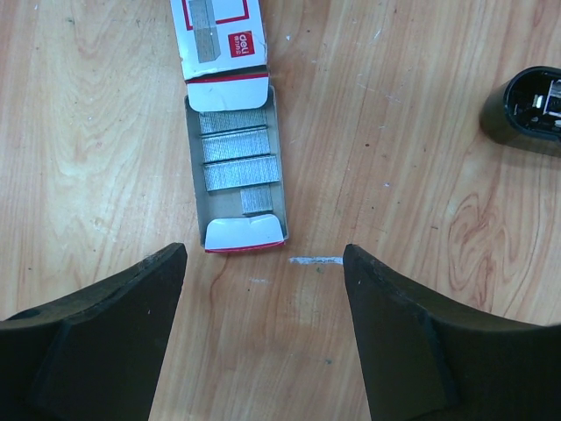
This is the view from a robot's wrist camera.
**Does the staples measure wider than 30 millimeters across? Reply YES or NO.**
NO

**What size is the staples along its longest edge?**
roughly 30 millimeters

